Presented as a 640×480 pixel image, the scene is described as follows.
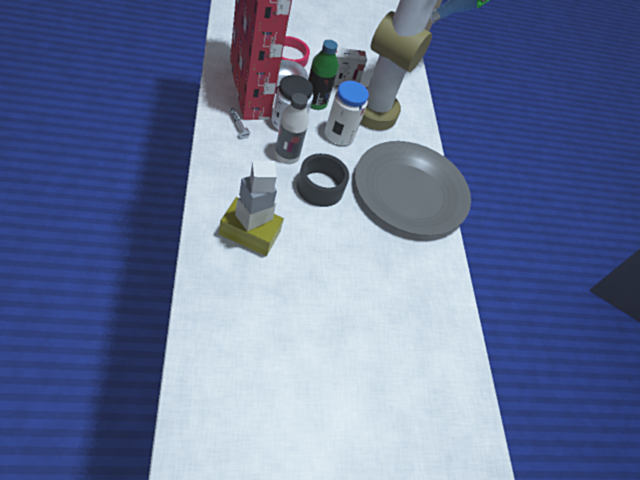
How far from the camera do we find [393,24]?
1055mm

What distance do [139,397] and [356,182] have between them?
3.372 feet

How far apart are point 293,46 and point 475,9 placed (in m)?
2.435

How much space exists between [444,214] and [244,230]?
0.412m

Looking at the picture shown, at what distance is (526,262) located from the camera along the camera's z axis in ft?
7.504

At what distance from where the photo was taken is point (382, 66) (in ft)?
3.663

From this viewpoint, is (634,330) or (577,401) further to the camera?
(634,330)

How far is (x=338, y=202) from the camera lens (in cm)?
107.9

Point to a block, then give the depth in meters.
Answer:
[263, 176], 0.848 meters

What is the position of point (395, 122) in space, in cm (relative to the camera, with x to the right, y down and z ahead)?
(16.7, -26.0, 122.6)

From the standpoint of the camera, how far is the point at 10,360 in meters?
1.650

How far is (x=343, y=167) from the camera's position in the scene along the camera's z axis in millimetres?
1068

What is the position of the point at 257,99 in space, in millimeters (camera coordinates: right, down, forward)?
(-125, -282, 1112)

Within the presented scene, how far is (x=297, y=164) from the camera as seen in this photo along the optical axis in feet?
3.651

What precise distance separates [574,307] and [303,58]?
1.564 m

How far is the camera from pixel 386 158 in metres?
1.160

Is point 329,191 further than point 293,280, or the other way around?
point 329,191

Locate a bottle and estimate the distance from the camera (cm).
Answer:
[323,74], 113.6 cm

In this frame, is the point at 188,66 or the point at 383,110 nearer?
the point at 383,110
